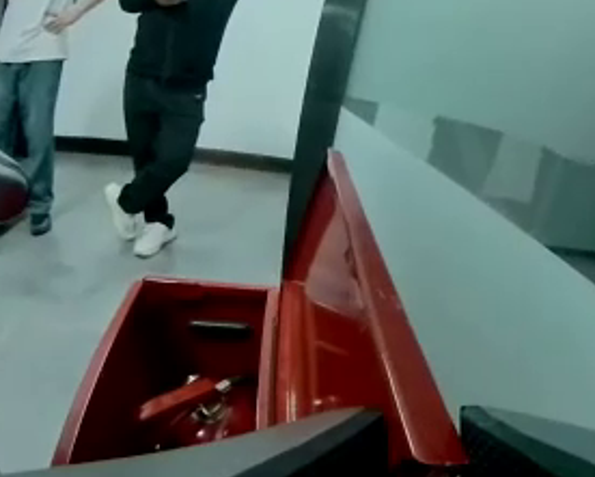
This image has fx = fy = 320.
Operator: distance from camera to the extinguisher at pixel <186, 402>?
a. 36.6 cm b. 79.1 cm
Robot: a.
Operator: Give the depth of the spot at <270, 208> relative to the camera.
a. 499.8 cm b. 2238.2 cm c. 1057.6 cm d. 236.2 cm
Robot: d.
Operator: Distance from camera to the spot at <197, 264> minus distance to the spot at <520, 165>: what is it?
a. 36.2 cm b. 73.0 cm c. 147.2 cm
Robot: c.
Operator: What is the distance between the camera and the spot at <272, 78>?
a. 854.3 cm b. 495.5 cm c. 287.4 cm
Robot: c.
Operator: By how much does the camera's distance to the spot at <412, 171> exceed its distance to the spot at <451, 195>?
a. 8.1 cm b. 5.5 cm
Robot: a.
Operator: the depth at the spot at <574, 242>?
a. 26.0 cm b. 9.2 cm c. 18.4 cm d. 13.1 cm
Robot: b.
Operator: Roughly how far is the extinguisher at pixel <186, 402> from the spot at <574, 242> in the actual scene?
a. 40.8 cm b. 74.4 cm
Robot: a.
